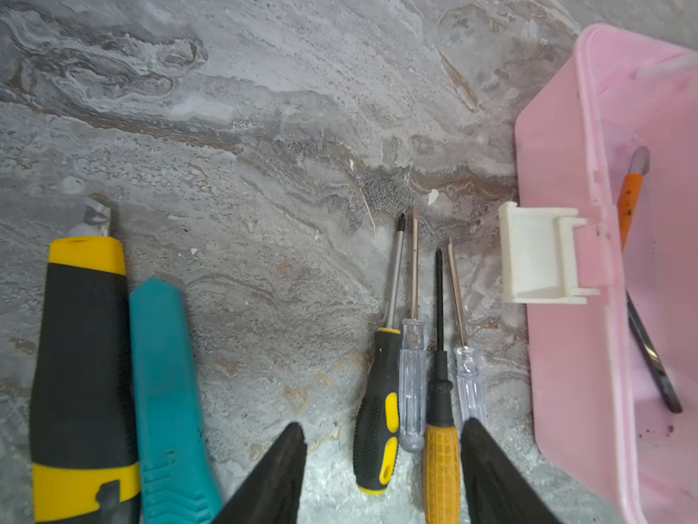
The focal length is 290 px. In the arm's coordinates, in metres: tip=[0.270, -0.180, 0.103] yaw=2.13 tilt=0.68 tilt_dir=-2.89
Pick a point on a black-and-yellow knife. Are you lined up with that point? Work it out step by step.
Black-and-yellow knife: at (83, 437)
Where the gripper would land if lowered straight down: (343, 384)
Offset right in the image ≈ -0.125 m
Offset up in the image ≈ -0.015 m
Image right, in the arm's axes = (cos(yaw), sin(yaw)) = (cos(2.13), sin(2.13)) = (-0.531, 0.848)
Image up, in the arm's axes = (-sin(yaw), cos(yaw)) = (-0.848, -0.531)
Move = offset right · image right + offset up · image up = -0.125 · (-0.531, 0.848) + (-0.015) · (-0.848, -0.531) = (0.079, -0.098) m
New position = tip + move = (0.270, -0.180) + (0.079, -0.098) = (0.349, -0.278) m
Distance to move = √(0.079² + (-0.098)²) = 0.126 m
Lined up (within 0.02 m)? 0.126 ≥ 0.02, so no
